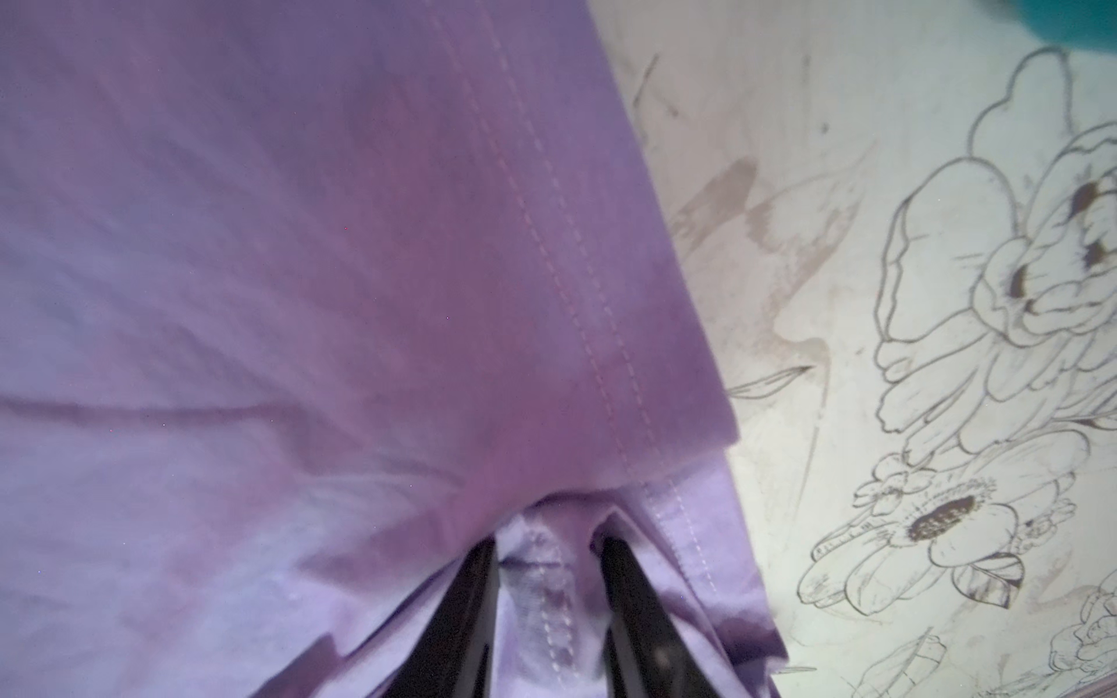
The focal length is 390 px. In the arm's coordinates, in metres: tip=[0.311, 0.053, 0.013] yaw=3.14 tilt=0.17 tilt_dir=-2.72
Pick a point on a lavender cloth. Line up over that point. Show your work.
Lavender cloth: pixel (351, 328)
Going straight down, the gripper lands at: (551, 561)
Offset right in the image ≈ -0.037 m
Offset up in the image ≈ 0.058 m
Image right, in the arm's axes = (cos(yaw), sin(yaw)) = (cos(3.14), sin(3.14)) = (-1.000, 0.002)
Image up, in the arm's axes = (-sin(yaw), cos(yaw)) = (-0.002, -1.000)
Move = offset right × image right + offset up × image up = -0.037 × (-1.000, 0.002) + 0.058 × (-0.002, -1.000) = (0.037, -0.058) m
Target = tip + move = (0.311, 0.053) + (0.037, -0.058) = (0.348, -0.005) m
Distance to move = √(0.037² + (-0.058)²) = 0.069 m
Lined up before moving (within 0.02 m)? 0.069 ≥ 0.02, so no
